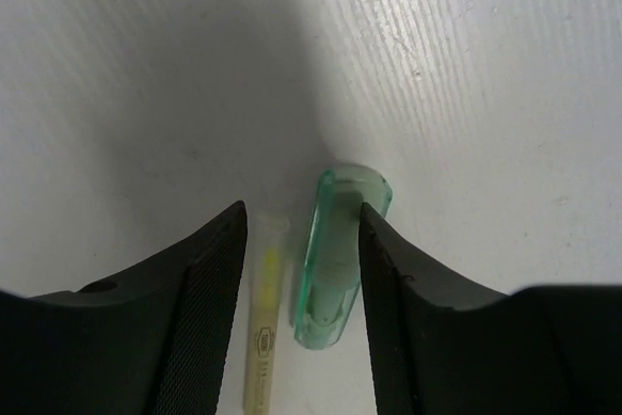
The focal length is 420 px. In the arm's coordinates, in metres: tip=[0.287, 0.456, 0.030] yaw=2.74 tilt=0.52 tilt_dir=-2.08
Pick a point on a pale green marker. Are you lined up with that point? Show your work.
Pale green marker: at (335, 265)
Spot straight below the gripper: (301, 197)
Error right in the image ≈ 0.012 m
Error up in the image ≈ -0.024 m
Image right, in the arm's axes = (cos(yaw), sin(yaw)) = (cos(2.74), sin(2.74)) = (-0.920, 0.391)
Image up, in the arm's axes = (-sin(yaw), cos(yaw)) = (-0.391, -0.920)
Move = error right × image right + error up × image up = 0.012 × (-0.920, 0.391) + (-0.024) × (-0.391, -0.920) = (-0.002, 0.027) m
Goal = tip + move = (0.287, 0.456) + (-0.002, 0.027) = (0.285, 0.483) m
Length of the move = √((-0.002)² + 0.027²) = 0.027 m
Lined up (within 0.02 m)? 0.027 ≥ 0.02, so no
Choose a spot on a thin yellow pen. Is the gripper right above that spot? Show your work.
Thin yellow pen: at (262, 308)
Spot straight below the gripper: (301, 197)
Error right in the image ≈ -0.016 m
Error up in the image ≈ -0.048 m
Image right, in the arm's axes = (cos(yaw), sin(yaw)) = (cos(2.74), sin(2.74)) = (-0.920, 0.391)
Image up, in the arm's axes = (-sin(yaw), cos(yaw)) = (-0.391, -0.920)
Move = error right × image right + error up × image up = -0.016 × (-0.920, 0.391) + (-0.048) × (-0.391, -0.920) = (0.033, 0.038) m
Goal = tip + move = (0.287, 0.456) + (0.033, 0.038) = (0.320, 0.494) m
Length of the move = √(0.033² + 0.038²) = 0.050 m
Lined up (within 0.02 m)? 0.050 ≥ 0.02, so no
